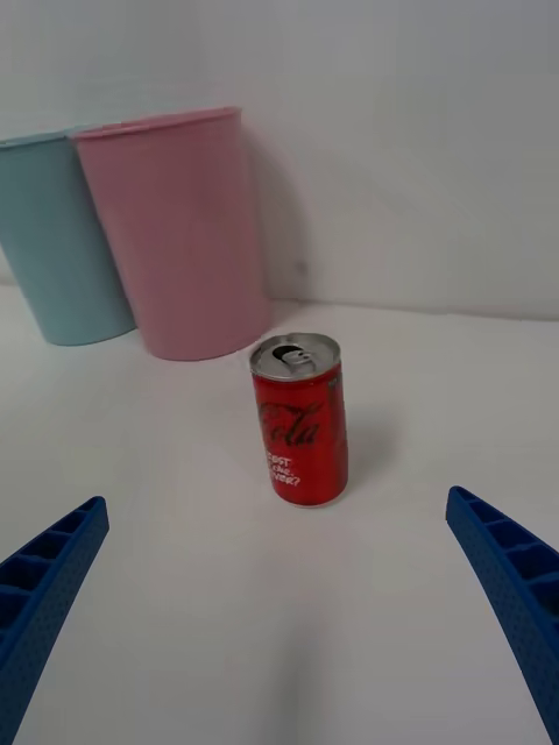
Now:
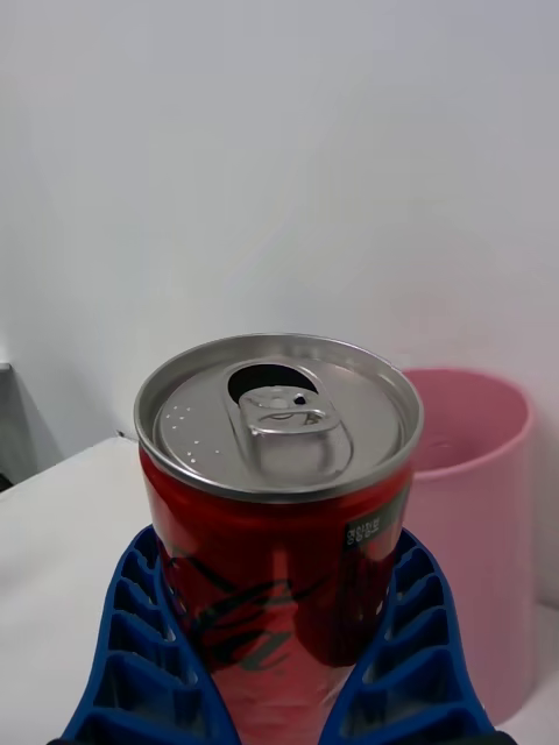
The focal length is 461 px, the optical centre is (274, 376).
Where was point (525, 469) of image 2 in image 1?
[233, 143]
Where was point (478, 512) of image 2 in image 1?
[199, 161]
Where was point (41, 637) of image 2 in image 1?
out of view
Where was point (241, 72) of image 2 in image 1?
out of view
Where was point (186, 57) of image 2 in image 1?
out of view
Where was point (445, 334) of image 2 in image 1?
[192, 80]
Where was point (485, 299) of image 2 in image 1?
[214, 42]
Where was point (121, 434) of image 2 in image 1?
out of view
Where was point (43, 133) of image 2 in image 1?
out of view
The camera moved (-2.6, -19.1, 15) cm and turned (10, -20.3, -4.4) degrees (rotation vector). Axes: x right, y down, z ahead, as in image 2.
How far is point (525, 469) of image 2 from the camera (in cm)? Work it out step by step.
Same point in image 1: (233, 143)
Lens distortion: small
Without the rotation = (233, 143) rotated by (-10, 20.3, 4.4) degrees = (412, 235)
Disparity in y = 235 - 469 = -234 px
Pixels from centre = 235 - 376 = -141 px
Depth = (focal length · move down - pixels from centre · move ahead) / disparity = (461 · (-19.1) - (-141) · 15) / (-234) = (-8805.1 - (-2115)) / (-234) = -6690.1 / (-234) = 28.6 cm
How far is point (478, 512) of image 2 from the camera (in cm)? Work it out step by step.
Same point in image 1: (199, 161)
Lens distortion: small
Without the rotation = (199, 161) rotated by (-10, 20.3, 4.4) degrees = (377, 253)
Disparity in y = 253 - 512 = -259 px
Pixels from centre = 253 - 376 = -123 px
Depth = (focal length · move down - pixels from centre · move ahead) / disparity = (461 · (-19.1) - (-123) · 15) / (-259) = (-8805.1 - (-1845)) / (-259) = -6960.1 / (-259) = 26.9 cm
